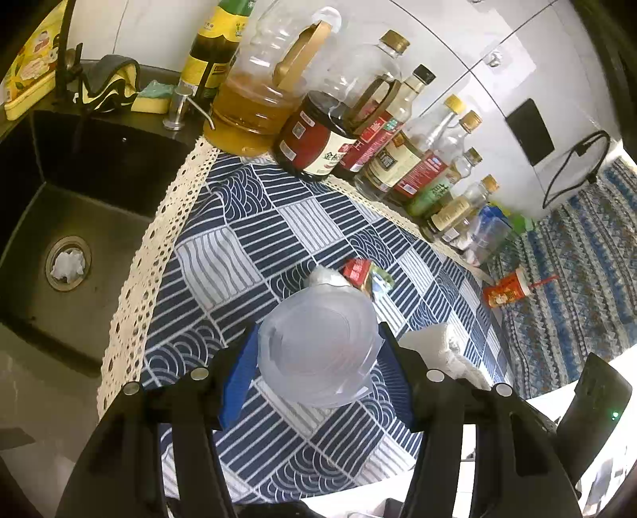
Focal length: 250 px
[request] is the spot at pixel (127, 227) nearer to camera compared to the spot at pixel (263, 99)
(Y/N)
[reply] N.
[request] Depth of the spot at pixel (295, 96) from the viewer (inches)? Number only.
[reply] 10.5
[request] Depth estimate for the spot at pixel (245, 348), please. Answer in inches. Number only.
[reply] 3.7
